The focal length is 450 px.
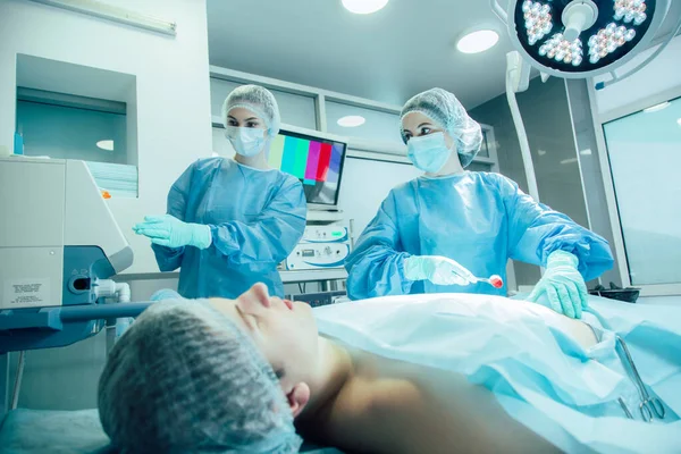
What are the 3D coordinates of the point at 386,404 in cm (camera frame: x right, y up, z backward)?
(8, -29, -74)

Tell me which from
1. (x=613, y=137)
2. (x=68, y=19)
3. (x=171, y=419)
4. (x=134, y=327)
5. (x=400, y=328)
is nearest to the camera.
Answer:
(x=171, y=419)

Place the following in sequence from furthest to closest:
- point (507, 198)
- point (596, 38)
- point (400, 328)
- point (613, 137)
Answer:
point (613, 137) > point (507, 198) > point (596, 38) > point (400, 328)

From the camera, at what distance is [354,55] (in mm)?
3230

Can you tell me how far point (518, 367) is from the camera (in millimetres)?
722

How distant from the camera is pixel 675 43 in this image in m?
3.12

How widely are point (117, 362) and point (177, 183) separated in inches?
51.0

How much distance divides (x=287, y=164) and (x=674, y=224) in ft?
8.91

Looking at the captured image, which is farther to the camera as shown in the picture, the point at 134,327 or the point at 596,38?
the point at 596,38

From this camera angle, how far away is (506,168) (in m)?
4.20

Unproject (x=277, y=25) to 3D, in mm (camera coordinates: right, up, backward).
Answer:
(-402, 1286, -2854)

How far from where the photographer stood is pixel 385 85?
3.73 metres

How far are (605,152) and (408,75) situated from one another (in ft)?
5.44

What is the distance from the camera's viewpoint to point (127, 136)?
7.48ft

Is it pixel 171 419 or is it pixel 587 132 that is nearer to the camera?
pixel 171 419

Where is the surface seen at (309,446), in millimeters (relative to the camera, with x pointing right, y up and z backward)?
(-60, -419, -854)

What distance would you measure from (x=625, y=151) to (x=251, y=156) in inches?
117

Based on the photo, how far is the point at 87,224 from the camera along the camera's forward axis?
3.81 feet

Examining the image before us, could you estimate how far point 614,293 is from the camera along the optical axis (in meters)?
2.16

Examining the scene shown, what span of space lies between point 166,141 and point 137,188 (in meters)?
0.27

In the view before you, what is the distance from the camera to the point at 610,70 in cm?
130

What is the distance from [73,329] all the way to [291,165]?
201 centimetres

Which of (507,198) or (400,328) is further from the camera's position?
(507,198)
